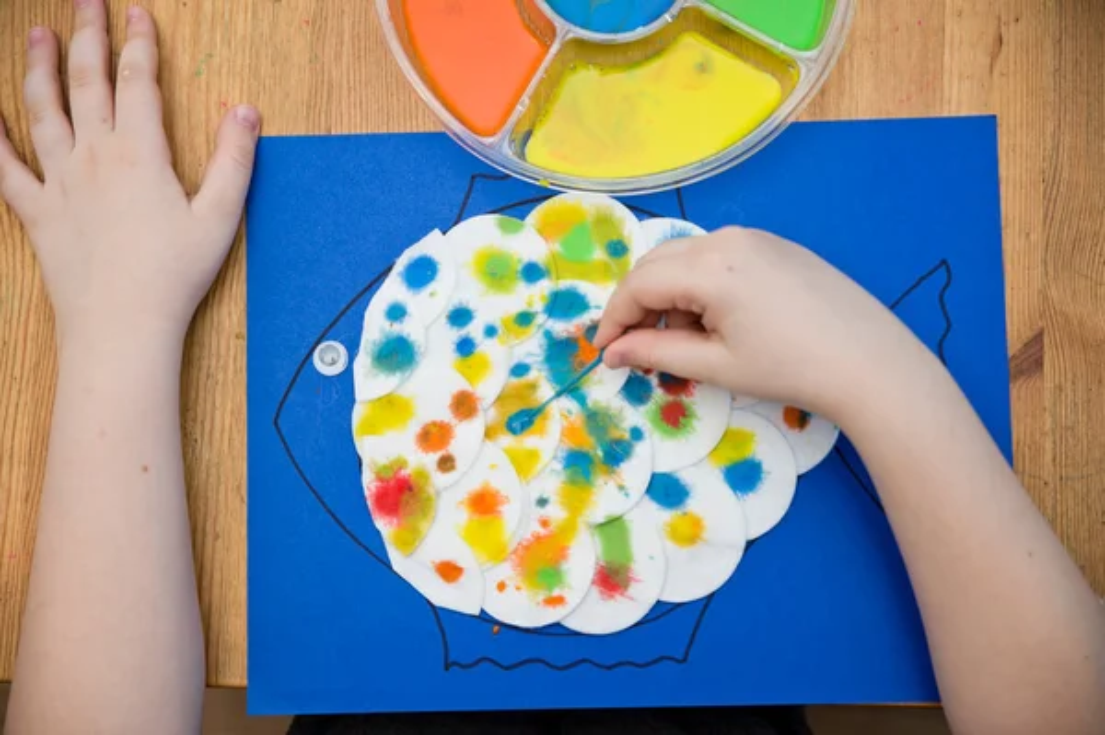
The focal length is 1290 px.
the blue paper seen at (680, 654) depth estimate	497 mm.
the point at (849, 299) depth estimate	476 mm.
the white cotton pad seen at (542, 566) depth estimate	499 mm.
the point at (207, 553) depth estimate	504 mm.
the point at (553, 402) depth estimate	508 mm.
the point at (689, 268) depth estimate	471 mm.
